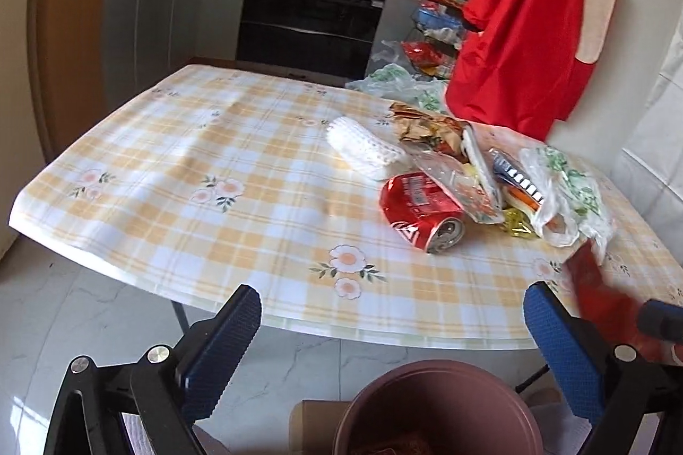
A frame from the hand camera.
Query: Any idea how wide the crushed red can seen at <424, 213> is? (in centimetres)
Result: 11.1 cm.
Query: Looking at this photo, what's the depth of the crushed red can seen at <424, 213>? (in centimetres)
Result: 37.9 cm.
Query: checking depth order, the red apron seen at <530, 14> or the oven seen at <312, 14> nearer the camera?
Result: The red apron.
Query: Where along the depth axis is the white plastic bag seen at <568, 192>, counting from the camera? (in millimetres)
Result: 445 mm.
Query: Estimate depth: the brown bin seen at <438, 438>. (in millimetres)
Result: 411 mm.
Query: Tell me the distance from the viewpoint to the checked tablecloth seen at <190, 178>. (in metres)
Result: 0.356 m.
